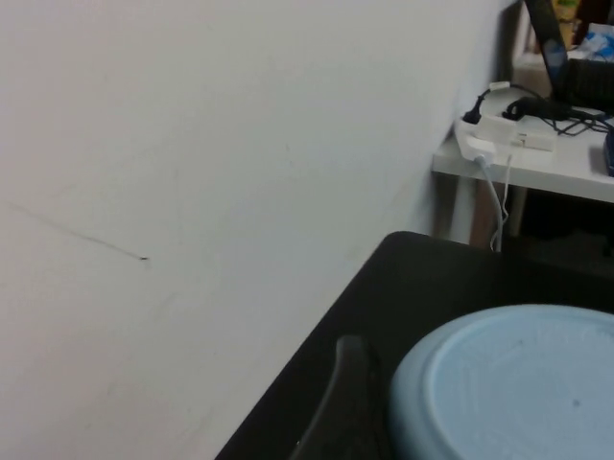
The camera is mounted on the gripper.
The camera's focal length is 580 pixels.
Q: Point (132, 248) vs point (299, 288), which is nearer the lens?
A: point (132, 248)
Q: distance camera point (140, 237)
Use cm. Roughly is fine. Digits only.
A: 37
Q: Does point (112, 397) appear deeper in the image than point (251, 220)?
A: No
